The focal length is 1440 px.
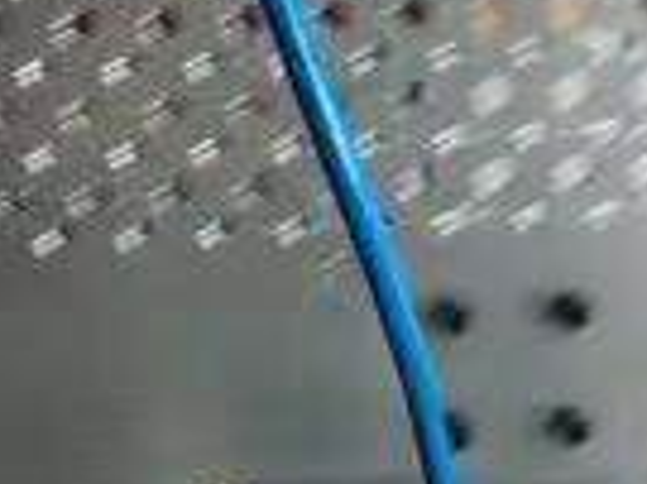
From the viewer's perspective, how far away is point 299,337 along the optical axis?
36.8 cm

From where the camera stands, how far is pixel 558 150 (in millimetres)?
360

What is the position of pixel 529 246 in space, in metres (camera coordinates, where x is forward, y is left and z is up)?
(0.363, -0.052, -0.001)

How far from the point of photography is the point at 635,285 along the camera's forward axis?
363 mm

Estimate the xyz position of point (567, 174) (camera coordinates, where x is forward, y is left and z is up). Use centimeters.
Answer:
(36.3, -6.2, 1.7)

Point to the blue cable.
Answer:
(347,174)

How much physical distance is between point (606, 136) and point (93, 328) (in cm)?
13.7

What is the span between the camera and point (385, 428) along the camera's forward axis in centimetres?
37.0

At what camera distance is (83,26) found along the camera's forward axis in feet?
1.195

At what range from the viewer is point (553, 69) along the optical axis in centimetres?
35.8

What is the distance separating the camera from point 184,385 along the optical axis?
0.371m

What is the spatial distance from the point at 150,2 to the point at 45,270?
0.071m

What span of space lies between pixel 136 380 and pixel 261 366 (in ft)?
0.103

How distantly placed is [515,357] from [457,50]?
7.8 centimetres

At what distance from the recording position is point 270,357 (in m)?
0.369
